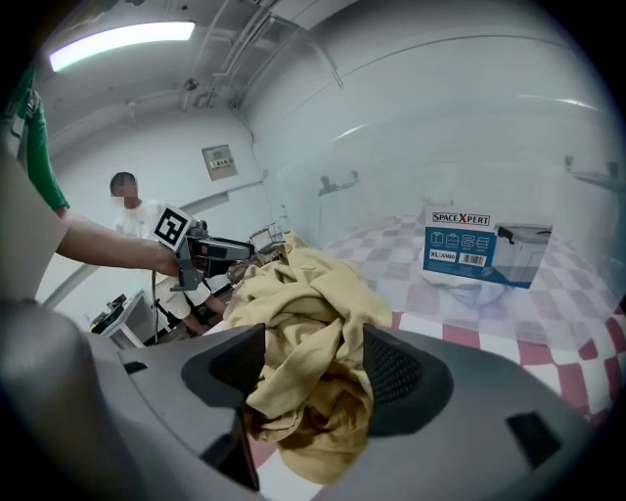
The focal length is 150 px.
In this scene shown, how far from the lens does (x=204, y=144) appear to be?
5.348 ft

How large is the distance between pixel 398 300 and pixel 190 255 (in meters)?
0.412

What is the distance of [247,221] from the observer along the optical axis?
2.352 meters

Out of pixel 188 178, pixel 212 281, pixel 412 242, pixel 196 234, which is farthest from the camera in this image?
pixel 212 281

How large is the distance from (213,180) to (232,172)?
1.088 feet

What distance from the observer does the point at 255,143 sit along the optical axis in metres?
2.097

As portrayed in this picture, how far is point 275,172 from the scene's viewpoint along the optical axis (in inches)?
84.87

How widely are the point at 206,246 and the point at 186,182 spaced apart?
7.420 ft

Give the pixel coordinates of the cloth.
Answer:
[303, 312]

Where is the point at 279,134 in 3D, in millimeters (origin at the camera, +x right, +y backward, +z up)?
(-478, -1761, 1706)

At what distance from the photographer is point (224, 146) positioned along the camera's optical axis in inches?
72.66

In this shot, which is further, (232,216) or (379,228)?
(232,216)

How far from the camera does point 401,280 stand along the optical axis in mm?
316

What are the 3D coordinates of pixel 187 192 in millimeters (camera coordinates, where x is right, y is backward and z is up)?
(-1733, -1602, 850)

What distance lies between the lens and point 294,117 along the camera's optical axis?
4.912ft

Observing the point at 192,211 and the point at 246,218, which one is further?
the point at 246,218

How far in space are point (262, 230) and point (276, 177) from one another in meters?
0.885

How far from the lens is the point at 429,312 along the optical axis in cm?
21.4
